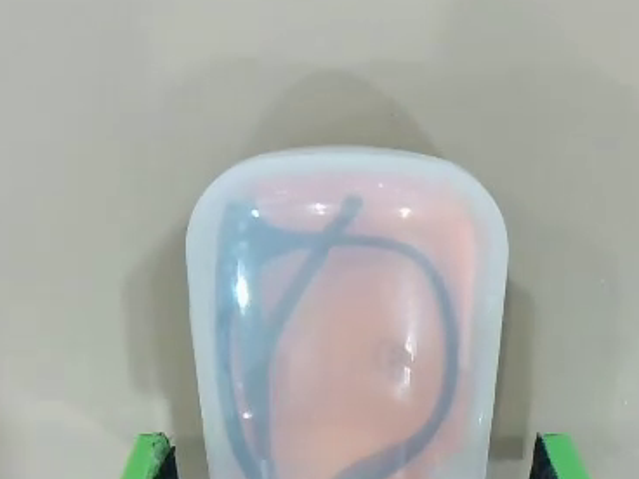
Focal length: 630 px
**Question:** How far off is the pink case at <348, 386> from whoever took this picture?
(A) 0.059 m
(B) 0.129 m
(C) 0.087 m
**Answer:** (B) 0.129 m

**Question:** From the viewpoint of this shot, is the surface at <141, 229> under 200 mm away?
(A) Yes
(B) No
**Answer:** (A) Yes

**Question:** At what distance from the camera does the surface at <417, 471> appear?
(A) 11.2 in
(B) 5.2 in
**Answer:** (B) 5.2 in

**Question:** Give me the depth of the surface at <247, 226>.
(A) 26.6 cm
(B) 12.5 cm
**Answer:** (B) 12.5 cm

